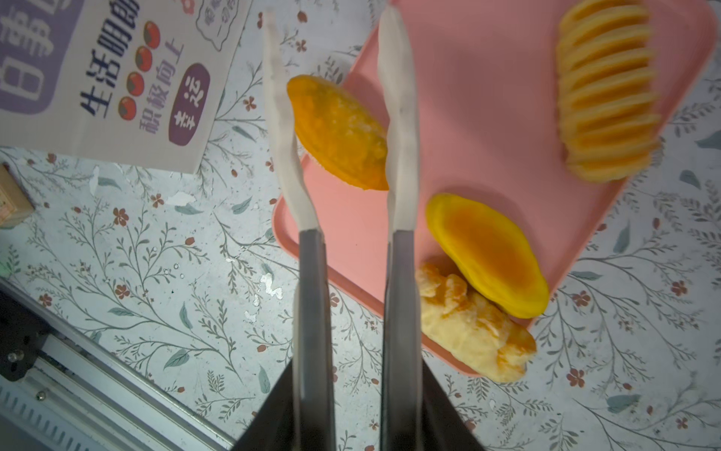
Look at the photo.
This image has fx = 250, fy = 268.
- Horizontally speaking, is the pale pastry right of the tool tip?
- yes
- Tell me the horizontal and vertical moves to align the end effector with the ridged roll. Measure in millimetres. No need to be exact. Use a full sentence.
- To aim the arm at the ridged roll, jog it 205 mm to the right and 84 mm up.
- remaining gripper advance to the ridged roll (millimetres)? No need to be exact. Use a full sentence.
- Looking down the gripper's axis, the fingertips are behind the ridged roll by 161 mm.
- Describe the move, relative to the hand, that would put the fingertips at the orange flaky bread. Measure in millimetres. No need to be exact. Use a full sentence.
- To touch the orange flaky bread, the robot must shift its gripper 12 mm to the left, 55 mm up and 145 mm forward.
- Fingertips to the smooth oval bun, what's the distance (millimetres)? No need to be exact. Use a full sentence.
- The separation between the fingertips and the smooth oval bun measures 162 mm.
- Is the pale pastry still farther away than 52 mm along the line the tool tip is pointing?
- yes
